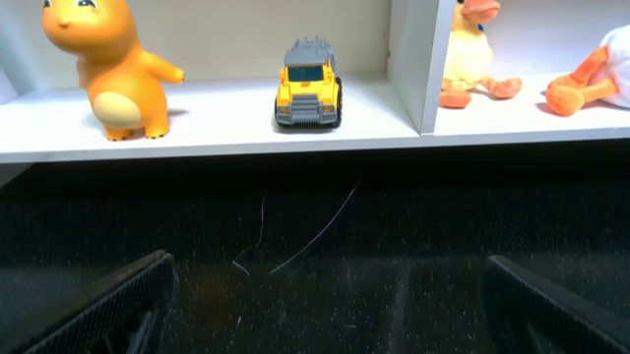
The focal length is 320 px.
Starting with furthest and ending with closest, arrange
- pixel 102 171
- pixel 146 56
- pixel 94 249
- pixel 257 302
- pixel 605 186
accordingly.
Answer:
pixel 102 171, pixel 605 186, pixel 94 249, pixel 146 56, pixel 257 302

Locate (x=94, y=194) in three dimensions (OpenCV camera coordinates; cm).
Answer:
(-27.8, 2.1, 41.1)

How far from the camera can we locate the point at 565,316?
66 millimetres

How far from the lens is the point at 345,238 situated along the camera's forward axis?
322mm

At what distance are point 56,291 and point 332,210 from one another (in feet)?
0.893

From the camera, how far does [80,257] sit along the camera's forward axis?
1.045ft

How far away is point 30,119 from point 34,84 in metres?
0.134

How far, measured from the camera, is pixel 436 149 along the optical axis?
463 mm

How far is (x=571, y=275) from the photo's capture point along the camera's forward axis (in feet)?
0.891

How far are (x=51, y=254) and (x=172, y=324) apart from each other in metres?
0.178

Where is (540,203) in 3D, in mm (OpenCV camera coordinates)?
(260, 28, 353)

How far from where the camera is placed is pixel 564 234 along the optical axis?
311 mm

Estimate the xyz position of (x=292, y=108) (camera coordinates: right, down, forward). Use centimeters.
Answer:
(-1.4, -6.2, 28.8)

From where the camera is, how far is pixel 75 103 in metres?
0.415

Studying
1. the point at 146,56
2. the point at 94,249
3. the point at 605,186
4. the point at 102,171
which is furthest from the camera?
the point at 102,171

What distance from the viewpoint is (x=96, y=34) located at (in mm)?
255

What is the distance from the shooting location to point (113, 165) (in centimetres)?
47.0

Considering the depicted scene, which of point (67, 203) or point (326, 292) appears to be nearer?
point (326, 292)

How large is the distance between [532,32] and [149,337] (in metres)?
0.518

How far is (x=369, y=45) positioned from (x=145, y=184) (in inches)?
14.02

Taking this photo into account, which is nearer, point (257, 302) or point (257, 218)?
point (257, 302)

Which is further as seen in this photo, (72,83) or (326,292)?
(72,83)

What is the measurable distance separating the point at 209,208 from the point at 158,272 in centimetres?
29.2
